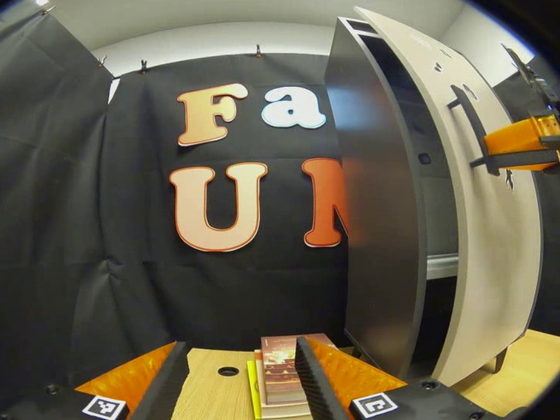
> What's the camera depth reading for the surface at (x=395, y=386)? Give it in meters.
0.072 m
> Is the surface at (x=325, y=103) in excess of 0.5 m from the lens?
yes
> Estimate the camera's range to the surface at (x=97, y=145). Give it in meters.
0.676 m
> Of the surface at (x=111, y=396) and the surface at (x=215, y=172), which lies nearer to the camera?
the surface at (x=111, y=396)
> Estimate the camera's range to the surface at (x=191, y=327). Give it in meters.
0.702 m
